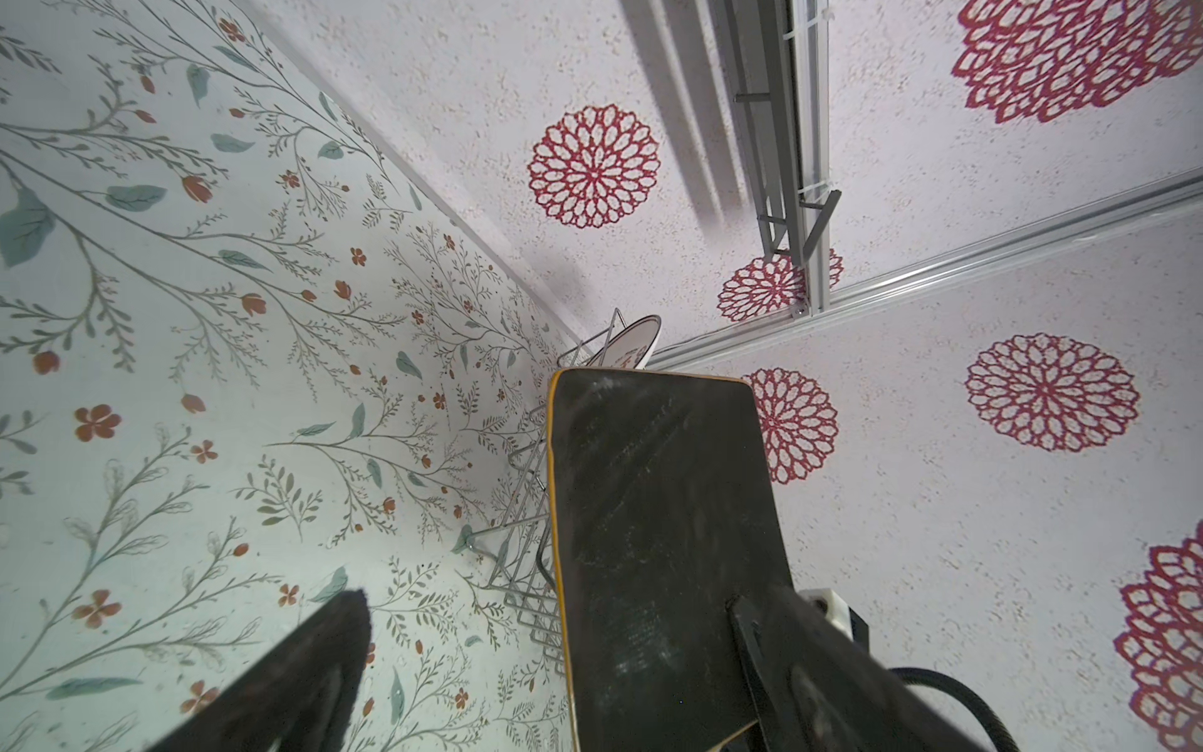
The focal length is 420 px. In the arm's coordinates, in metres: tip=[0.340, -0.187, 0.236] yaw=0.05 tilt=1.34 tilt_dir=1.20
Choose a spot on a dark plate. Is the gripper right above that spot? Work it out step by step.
Dark plate: pixel (651, 533)
Going straight down, the gripper lands at: (111, 661)
Offset right in the picture ≈ 0.156 m
Offset up in the picture ≈ 0.060 m
Picture right, in the arm's axes = (cos(yaw), sin(yaw)) = (cos(0.05), sin(0.05)) = (0.999, 0.050)
Picture up, in the arm's axes = (-sin(yaw), cos(yaw)) = (-0.050, 0.999)
Move = offset right * picture right + offset up * picture up = 0.156 * (0.999, 0.050) + 0.060 * (-0.050, 0.999) = (0.153, 0.068) m
New position = tip + move = (0.340, -0.187) + (0.153, 0.068) = (0.493, -0.119) m
Length of the move = sqrt(0.153^2 + 0.068^2) = 0.167 m
Lined up (within 0.02 m)? 0.167 >= 0.02, so no
